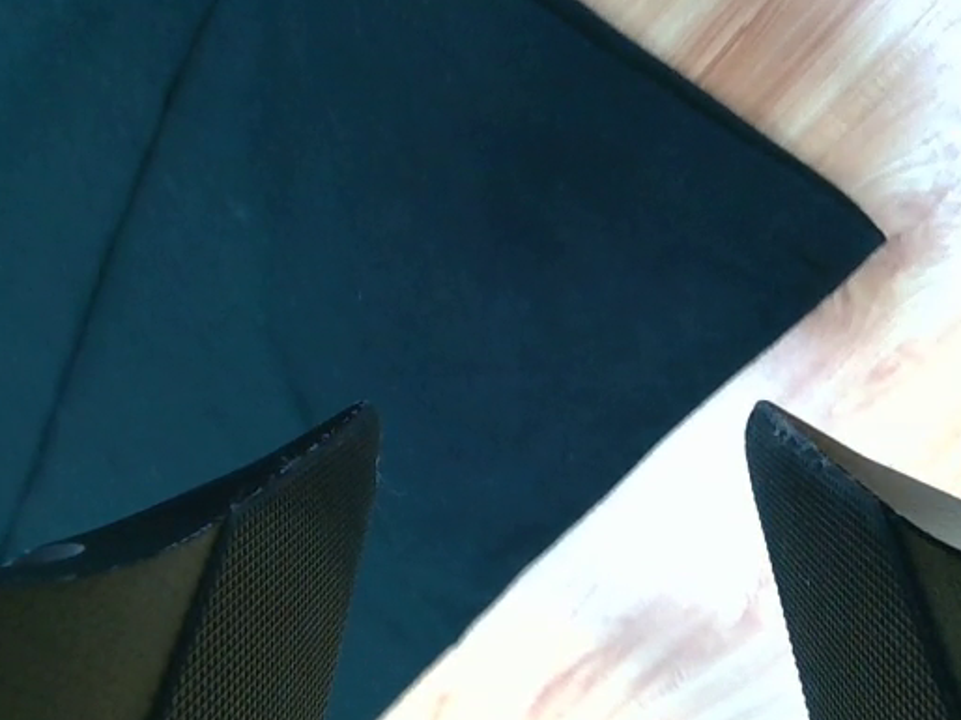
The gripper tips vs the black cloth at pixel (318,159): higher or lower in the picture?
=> lower
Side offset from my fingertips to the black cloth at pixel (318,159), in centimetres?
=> left by 6.1 centimetres
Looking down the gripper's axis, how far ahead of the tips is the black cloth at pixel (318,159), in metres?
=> 0.066 metres
